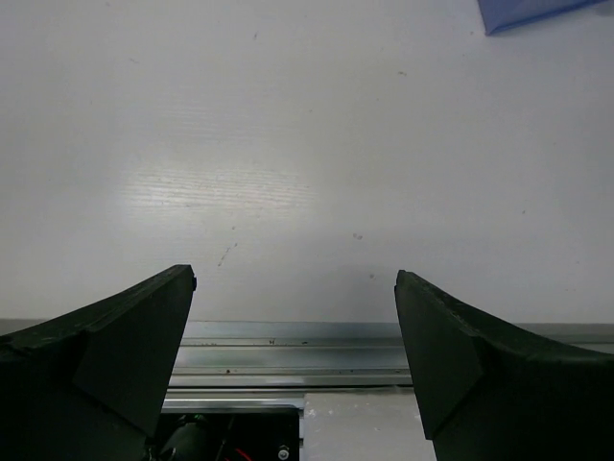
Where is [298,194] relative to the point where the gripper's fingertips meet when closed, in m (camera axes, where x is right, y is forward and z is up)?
(-0.002, 0.209, 0.054)

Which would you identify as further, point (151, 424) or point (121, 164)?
point (121, 164)

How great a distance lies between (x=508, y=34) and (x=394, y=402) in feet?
1.216

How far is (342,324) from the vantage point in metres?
0.367

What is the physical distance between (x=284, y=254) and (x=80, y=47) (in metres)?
0.273

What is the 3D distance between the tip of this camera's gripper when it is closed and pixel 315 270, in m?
0.213

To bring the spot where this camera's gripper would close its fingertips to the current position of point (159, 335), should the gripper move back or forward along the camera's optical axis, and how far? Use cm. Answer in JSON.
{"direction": "back", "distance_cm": 3.1}

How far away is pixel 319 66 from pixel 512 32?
0.620 feet

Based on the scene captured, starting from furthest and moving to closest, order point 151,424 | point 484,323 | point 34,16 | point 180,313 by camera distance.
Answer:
point 34,16, point 180,313, point 151,424, point 484,323

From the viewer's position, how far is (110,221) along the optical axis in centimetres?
35.6

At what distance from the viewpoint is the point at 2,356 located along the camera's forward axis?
6.0cm

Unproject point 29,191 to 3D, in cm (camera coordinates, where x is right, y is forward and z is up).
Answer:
(-26.3, 35.3, 4.0)

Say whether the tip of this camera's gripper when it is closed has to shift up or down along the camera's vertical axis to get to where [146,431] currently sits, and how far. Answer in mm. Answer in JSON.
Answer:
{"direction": "down", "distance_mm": 42}

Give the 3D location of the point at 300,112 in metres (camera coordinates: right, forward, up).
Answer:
(-0.006, 0.356, 0.114)

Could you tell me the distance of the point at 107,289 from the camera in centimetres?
35.8

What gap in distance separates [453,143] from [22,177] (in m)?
0.411

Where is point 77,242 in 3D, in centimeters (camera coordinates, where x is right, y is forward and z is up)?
(-21.9, 35.6, -0.8)

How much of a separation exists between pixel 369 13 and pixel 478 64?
0.376ft

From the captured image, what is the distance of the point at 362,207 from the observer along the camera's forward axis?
36.0 centimetres

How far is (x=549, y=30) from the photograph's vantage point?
35.9 cm

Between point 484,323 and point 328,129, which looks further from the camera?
point 328,129

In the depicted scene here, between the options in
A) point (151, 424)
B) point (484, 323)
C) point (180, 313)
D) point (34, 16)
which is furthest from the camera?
point (34, 16)

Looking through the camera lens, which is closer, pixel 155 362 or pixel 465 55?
pixel 155 362

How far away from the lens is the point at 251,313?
36.2 cm

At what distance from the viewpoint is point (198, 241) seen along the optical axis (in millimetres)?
358

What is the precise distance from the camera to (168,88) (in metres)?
0.353

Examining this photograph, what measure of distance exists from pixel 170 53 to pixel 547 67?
36.1 cm
